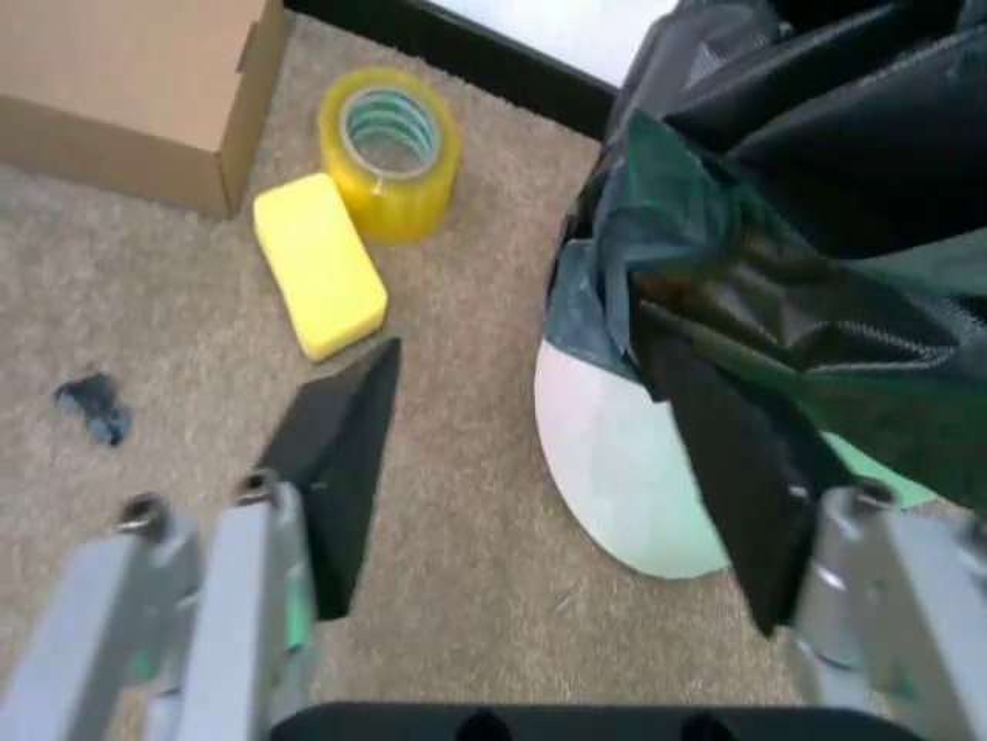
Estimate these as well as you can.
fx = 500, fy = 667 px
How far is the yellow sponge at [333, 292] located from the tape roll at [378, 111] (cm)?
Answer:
~15.8 centimeters
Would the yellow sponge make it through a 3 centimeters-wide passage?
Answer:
No
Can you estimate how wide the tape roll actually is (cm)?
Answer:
~11.8 centimeters
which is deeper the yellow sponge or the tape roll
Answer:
The tape roll
